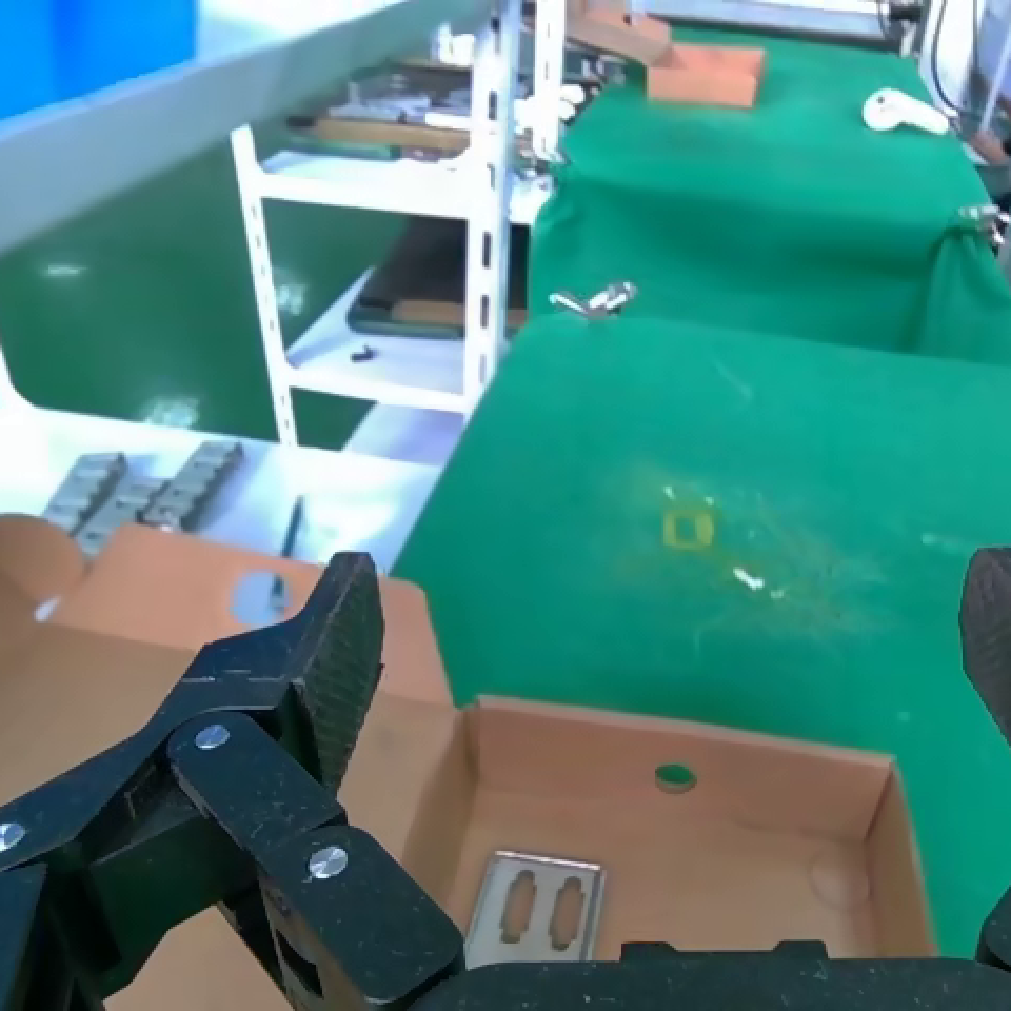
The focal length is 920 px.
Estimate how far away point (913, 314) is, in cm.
124.2
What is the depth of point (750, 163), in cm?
123.6
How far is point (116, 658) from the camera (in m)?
0.38
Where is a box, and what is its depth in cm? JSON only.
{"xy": [706, 74], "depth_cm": 145.4}
